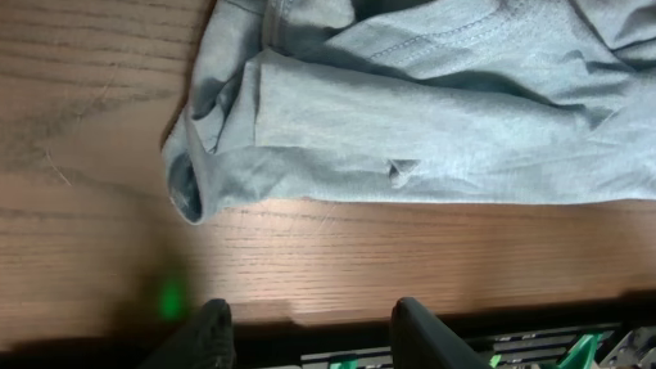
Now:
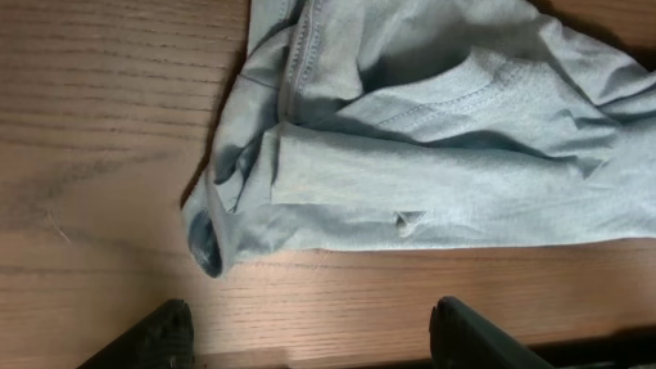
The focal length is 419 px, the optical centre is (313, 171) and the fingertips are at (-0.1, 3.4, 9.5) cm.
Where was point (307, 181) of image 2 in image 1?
[292, 119]
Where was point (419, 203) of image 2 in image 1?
[413, 150]
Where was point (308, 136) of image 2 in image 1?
[291, 64]
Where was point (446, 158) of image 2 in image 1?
[443, 98]
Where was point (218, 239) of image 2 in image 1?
[198, 182]
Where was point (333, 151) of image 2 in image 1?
[319, 83]
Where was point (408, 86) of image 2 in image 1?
[405, 13]
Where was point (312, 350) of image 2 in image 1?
[317, 303]
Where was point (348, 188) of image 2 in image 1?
[337, 129]
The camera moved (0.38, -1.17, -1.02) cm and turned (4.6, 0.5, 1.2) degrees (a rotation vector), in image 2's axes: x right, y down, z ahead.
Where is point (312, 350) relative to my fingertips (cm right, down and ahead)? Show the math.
In image 1: (317, 303)
Lens distortion: small
Corrected for the turn = (317, 303) rotated by (-4.6, -0.5, -1.2) degrees = (317, 341)
Disparity in y = 341 - 350 = -9 px, too small to triangulate
Depth by eye ≈ 31.2 cm
Right of the camera = (x - centre x) × depth / focal length = (312 - 313) × 31.2 / 419 = -0.1 cm
Down from the camera = (y - centre y) × depth / focal length = (350 - 171) × 31.2 / 419 = 13.3 cm
Offset = (right, down, depth) - fingertips = (-0.1, 13.3, 31.2) - (-0.1, 3.4, 9.5) = (0.0, 9.9, 21.7) cm
Between the fingers? no
